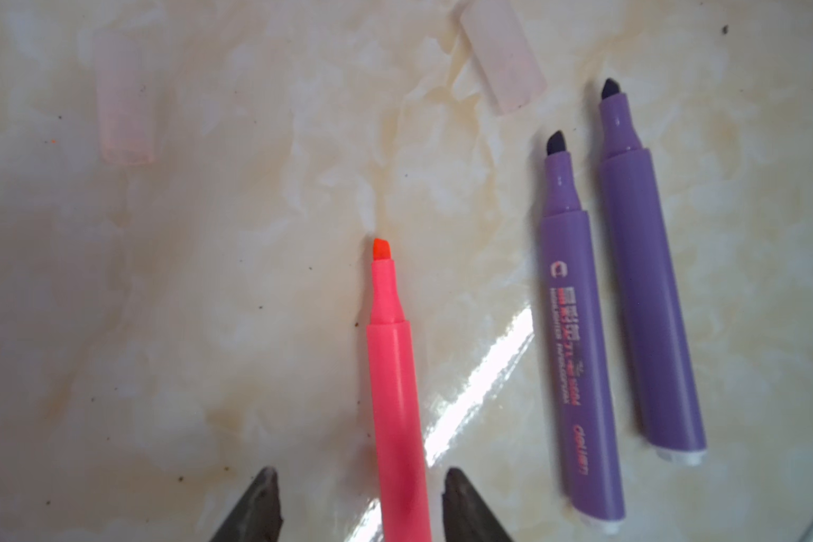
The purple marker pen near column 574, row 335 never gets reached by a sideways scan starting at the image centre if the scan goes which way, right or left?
left
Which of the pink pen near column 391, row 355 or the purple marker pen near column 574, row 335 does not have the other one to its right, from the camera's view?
the purple marker pen
